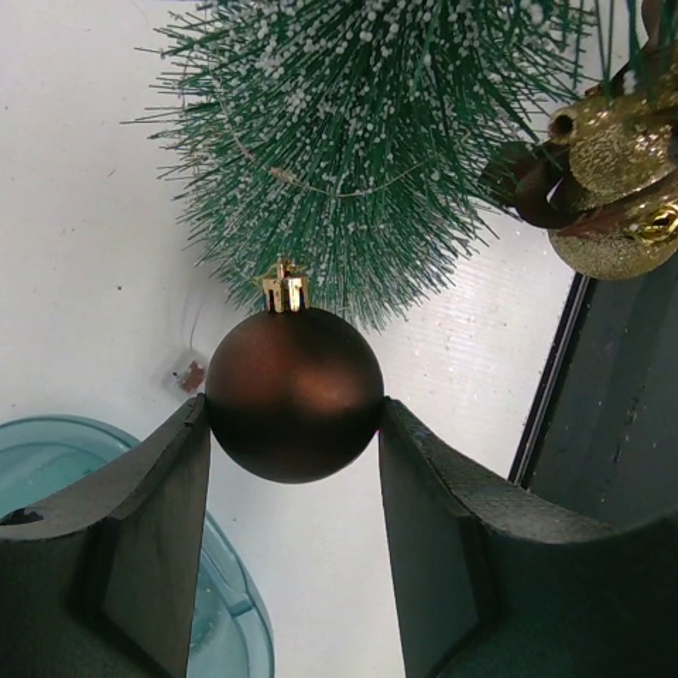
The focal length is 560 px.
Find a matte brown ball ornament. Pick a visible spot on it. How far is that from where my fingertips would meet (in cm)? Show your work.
Where the fingertips would meet: pixel (296, 411), depth ≈ 14.9 cm
Matte brown ball ornament: pixel (294, 393), depth ≈ 12.9 cm
Forward = object depth - fingertip depth = 12.9 - 14.9 = -2.0 cm
Right of the fingertips ≈ 0.0 cm
Down from the fingertips ≈ -0.7 cm
Total distance = √(forward² + right² + down²) = √((-2.0)² + 0.0² + (-0.7)²) = 2.1 cm
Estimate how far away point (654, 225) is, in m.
0.141
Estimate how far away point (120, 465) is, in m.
0.098
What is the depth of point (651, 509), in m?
0.435
